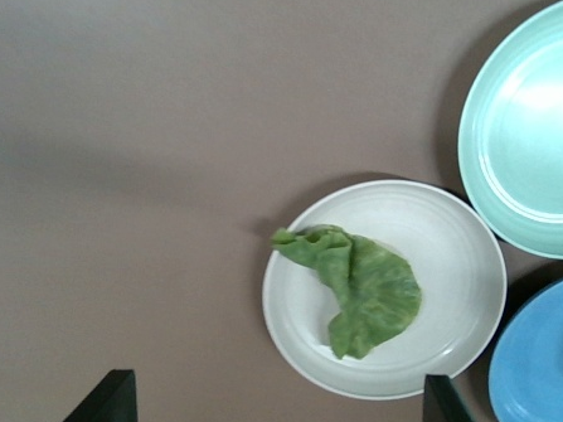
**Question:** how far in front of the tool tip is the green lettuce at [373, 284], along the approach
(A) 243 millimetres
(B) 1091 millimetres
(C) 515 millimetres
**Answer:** A

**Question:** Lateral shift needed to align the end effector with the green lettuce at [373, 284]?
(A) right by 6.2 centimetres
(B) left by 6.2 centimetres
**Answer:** A

